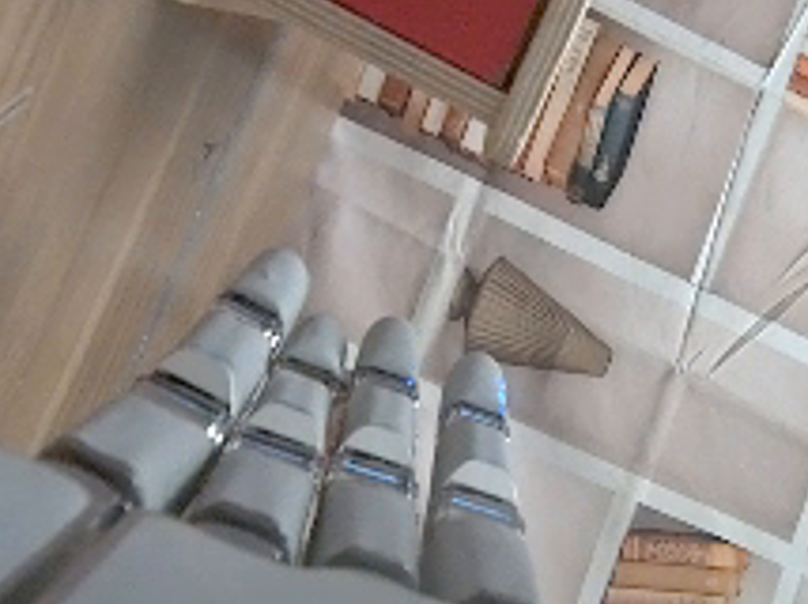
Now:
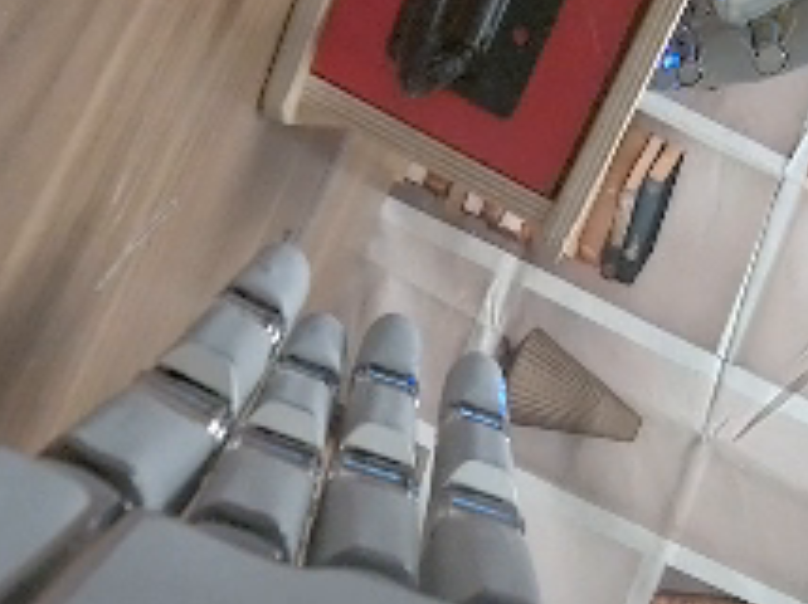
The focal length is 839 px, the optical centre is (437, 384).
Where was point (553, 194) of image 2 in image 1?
[504, 86]
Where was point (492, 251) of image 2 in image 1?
[453, 174]
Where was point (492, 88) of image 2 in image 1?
out of view
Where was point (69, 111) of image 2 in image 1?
out of view
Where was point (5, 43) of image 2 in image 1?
out of view
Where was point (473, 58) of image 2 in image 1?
out of view
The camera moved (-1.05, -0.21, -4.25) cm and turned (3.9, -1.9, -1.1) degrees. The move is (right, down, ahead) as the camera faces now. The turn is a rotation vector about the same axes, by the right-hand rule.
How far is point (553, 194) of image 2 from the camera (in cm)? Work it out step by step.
Same point in image 1: (504, 86)
Lens distortion: small, but non-square pixels can throw off triangulation
Depth ≈ 27.4 cm
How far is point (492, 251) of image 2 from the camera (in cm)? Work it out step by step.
Same point in image 1: (453, 174)
Lens distortion: small, but non-square pixels can throw off triangulation
Depth ≈ 71.7 cm
